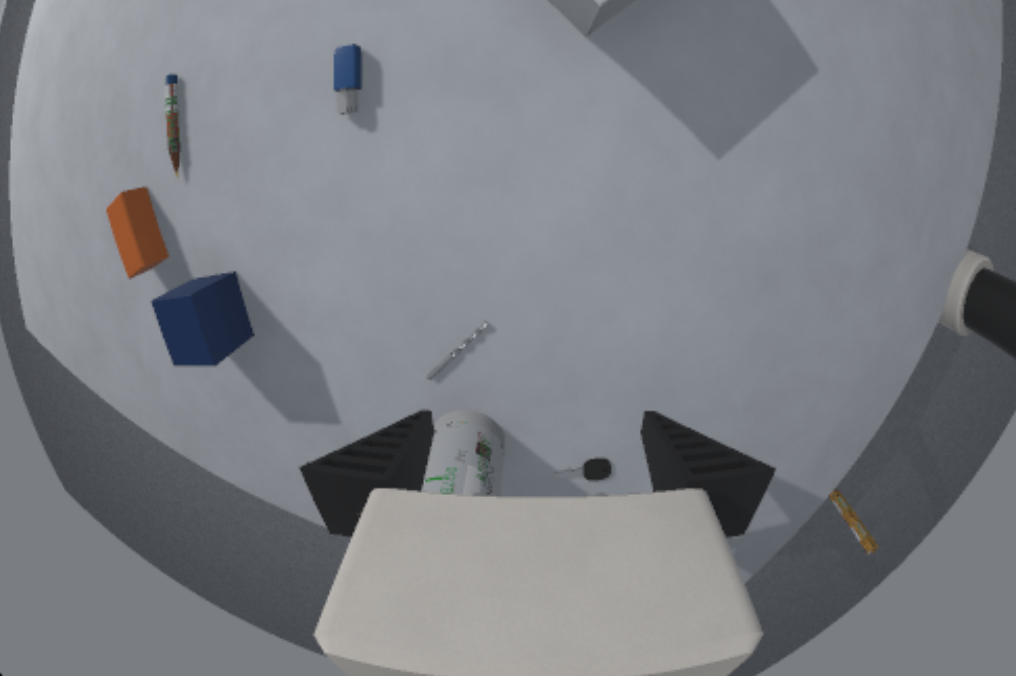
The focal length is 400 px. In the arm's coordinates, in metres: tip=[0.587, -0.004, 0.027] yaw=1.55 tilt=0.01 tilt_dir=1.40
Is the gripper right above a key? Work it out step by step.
Key: pixel (589, 470)
Where the gripper would land: (536, 323)
Gap right in the picture ≈ 0.044 m
Gap up in the picture ≈ -0.130 m
Picture right, in the arm's axes = (cos(yaw), sin(yaw)) = (cos(1.55), sin(1.55)) = (0.021, 1.000)
Picture up, in the arm's axes = (-sin(yaw), cos(yaw)) = (-1.000, 0.021)
Move = gap right × picture right + gap up × picture up = 0.044 × (0.021, 1.000) + (-0.130) × (-1.000, 0.021) = (0.131, 0.041) m
Target = tip + move = (0.587, -0.004) + (0.131, 0.041) = (0.718, 0.037) m
Length of the move = √(0.131² + 0.041²) = 0.137 m
Lined up (within 0.02 m)? 0.137 ≥ 0.02, so no
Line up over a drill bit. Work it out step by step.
Drill bit: pixel (455, 351)
Where the gripper would land: (536, 323)
Gap right in the picture ≈ -0.055 m
Gap up in the picture ≈ -0.020 m
Picture right, in the arm's axes = (cos(yaw), sin(yaw)) = (cos(1.55), sin(1.55)) = (0.021, 1.000)
Picture up, in the arm's axes = (-sin(yaw), cos(yaw)) = (-1.000, 0.021)
Move = gap right × picture right + gap up × picture up = -0.055 × (0.021, 1.000) + (-0.020) × (-1.000, 0.021) = (0.019, -0.055) m
Target = tip + move = (0.587, -0.004) + (0.019, -0.055) = (0.606, -0.059) m
Length of the move = √(0.019² + (-0.055)²) = 0.058 m
Lined up before the move (within 0.02 m)? 0.058 ≥ 0.02, so no
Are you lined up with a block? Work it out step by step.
Block: pixel (136, 232)
Where the gripper would land: (536, 323)
Gap right in the picture ≈ -0.321 m
Gap up in the picture ≈ 0.084 m
Picture right, in the arm's axes = (cos(yaw), sin(yaw)) = (cos(1.55), sin(1.55)) = (0.021, 1.000)
Picture up, in the arm's axes = (-sin(yaw), cos(yaw)) = (-1.000, 0.021)
Move = gap right × picture right + gap up × picture up = -0.321 × (0.021, 1.000) + 0.084 × (-1.000, 0.021) = (-0.091, -0.319) m
Target = tip + move = (0.587, -0.004) + (-0.091, -0.319) = (0.496, -0.323) m
Length of the move = √((-0.091)² + (-0.319)²) = 0.332 m
Lined up (within 0.02 m)? 0.332 ≥ 0.02, so no
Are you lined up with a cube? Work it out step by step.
Cube: pixel (203, 320)
Where the gripper would land: (536, 323)
Gap right in the picture ≈ -0.227 m
Gap up in the picture ≈ 0.020 m
Picture right, in the arm's axes = (cos(yaw), sin(yaw)) = (cos(1.55), sin(1.55)) = (0.021, 1.000)
Picture up, in the arm's axes = (-sin(yaw), cos(yaw)) = (-1.000, 0.021)
Move = gap right × picture right + gap up × picture up = -0.227 × (0.021, 1.000) + 0.020 × (-1.000, 0.021) = (-0.025, -0.227) m
Target = tip + move = (0.587, -0.004) + (-0.025, -0.227) = (0.562, -0.231) m
Length of the move = √((-0.025)² + (-0.227)²) = 0.228 m
Lined up (within 0.02 m)? 0.228 ≥ 0.02, so no
